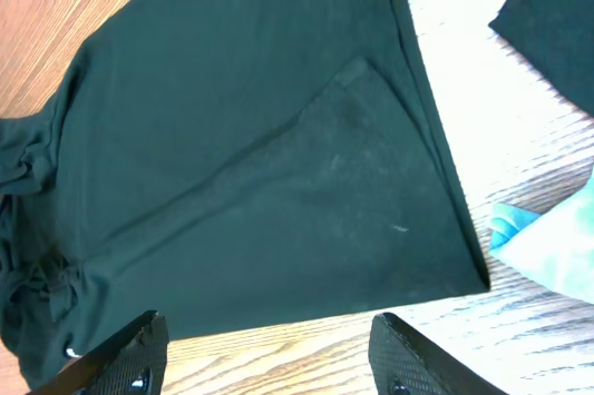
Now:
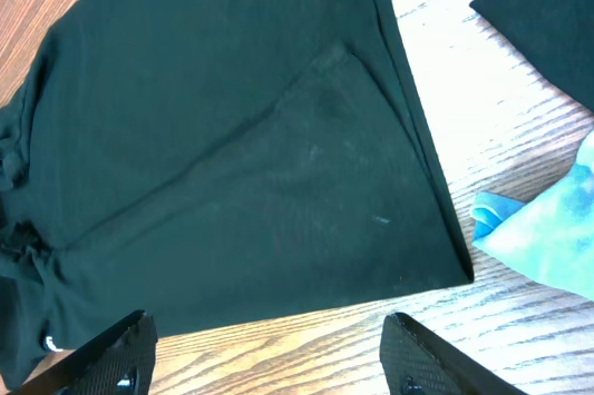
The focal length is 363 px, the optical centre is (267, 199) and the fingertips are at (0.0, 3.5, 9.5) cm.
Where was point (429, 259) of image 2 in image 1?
[446, 267]
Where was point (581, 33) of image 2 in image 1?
out of view
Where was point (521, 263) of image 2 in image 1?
[537, 272]
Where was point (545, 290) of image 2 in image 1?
[562, 301]
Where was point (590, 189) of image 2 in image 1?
out of view
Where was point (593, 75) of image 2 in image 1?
out of view
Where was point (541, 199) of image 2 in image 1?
[556, 211]
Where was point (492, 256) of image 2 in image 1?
[508, 265]
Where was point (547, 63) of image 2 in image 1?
[564, 80]
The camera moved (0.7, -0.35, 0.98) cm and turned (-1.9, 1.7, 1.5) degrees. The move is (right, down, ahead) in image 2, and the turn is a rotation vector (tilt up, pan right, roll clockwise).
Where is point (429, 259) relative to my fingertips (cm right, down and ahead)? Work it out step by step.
Match in image 1: (446, 267)
Lens distortion: small, but the parallax is too slight for a reliable depth
Depth by eye: about 19.9 cm
Right of the camera = (x - centre x) * depth / focal length = (429 - 267) * 19.9 / 363 = 8.9 cm
Down from the camera = (y - centre y) * depth / focal length = (259 - 199) * 19.9 / 363 = 3.3 cm
From the fingertips = (right, down, depth) - fingertips = (8.9, 3.3, 19.9) - (0.0, 3.5, 9.5) = (8.9, -0.2, 10.4) cm
Between the fingers? no
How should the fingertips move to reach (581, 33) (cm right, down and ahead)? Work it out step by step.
Match in image 1: out of view, so can't triangulate
Depth by eye: about 14.8 cm
Right of the camera = (x - centre x) * depth / focal length = (581 - 267) * 14.8 / 363 = 12.8 cm
Down from the camera = (y - centre y) * depth / focal length = (33 - 199) * 14.8 / 363 = -6.8 cm
From the fingertips = (right, down, depth) - fingertips = (12.8, -6.8, 14.8) - (0.0, 3.5, 9.5) = (12.8, -10.3, 5.3) cm
Between the fingers? no
